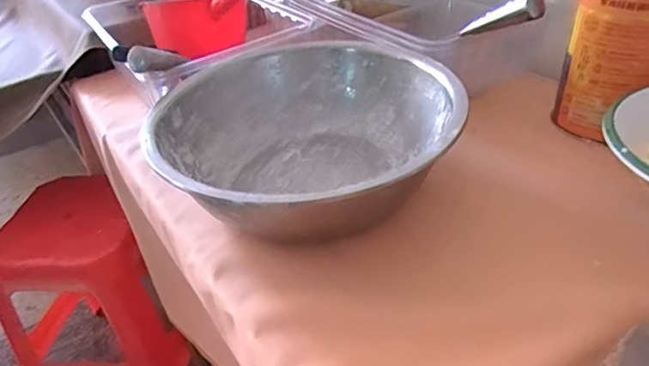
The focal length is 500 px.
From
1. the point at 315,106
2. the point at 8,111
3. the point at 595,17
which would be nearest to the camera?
the point at 595,17

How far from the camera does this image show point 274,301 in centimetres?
46.1

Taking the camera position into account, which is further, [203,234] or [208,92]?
[208,92]

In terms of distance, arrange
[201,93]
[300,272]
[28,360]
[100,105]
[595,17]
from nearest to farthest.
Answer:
1. [300,272]
2. [595,17]
3. [201,93]
4. [100,105]
5. [28,360]

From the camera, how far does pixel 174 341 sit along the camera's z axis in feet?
3.657

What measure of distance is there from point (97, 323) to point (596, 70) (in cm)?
130.2

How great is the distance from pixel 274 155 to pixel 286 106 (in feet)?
0.266

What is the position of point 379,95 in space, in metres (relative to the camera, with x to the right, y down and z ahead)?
(0.074, -0.116, 0.663)

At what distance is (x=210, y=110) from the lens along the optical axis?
644 mm

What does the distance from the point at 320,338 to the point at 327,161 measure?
0.865 ft

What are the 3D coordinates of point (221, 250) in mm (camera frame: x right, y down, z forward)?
(-105, 69, 510)

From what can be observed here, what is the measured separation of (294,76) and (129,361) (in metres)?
0.801

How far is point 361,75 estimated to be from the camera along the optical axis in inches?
26.27

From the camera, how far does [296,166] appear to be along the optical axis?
63.5cm

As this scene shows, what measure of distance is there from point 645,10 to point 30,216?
1.092m

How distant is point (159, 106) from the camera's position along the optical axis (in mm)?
570

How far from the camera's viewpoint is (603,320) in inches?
16.25

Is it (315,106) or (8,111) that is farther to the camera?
(8,111)

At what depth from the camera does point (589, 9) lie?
56.2cm

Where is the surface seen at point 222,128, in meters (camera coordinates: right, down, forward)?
(-0.134, -0.072, 0.657)

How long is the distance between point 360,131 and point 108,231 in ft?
1.781

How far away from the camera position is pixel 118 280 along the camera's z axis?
977 millimetres

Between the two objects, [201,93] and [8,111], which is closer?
[201,93]
